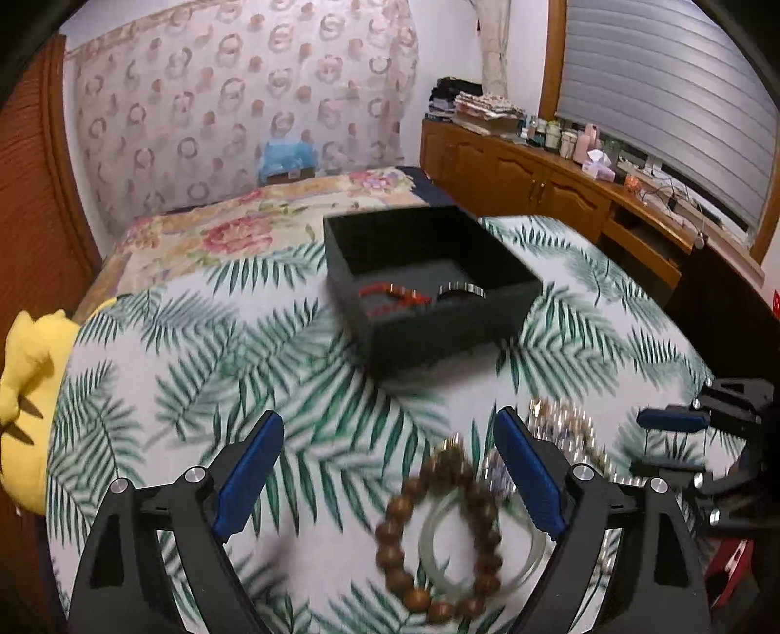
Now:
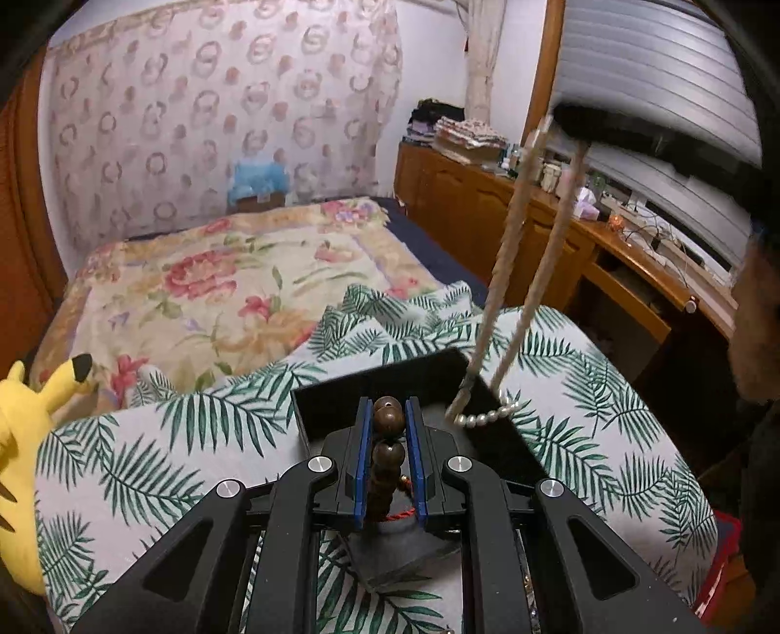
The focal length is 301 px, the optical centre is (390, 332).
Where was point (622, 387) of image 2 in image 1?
[625, 281]
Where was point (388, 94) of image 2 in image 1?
[407, 74]
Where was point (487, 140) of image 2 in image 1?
[504, 111]
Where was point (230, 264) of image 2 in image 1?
[265, 225]
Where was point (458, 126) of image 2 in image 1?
[476, 99]
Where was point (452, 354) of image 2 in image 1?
[451, 209]
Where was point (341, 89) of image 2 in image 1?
[361, 72]
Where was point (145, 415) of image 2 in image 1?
[192, 278]
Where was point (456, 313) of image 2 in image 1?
hidden
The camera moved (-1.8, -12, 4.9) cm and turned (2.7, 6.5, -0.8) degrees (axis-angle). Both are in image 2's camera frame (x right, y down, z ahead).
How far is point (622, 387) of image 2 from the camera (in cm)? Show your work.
In image 1: (625, 281)
Lens distortion: too large to triangulate
Estimated depth ≈ 29.5 cm
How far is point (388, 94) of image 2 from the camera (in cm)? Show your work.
In image 1: (407, 74)
Lens distortion: too large to triangulate
Estimated depth ≈ 151.4 cm
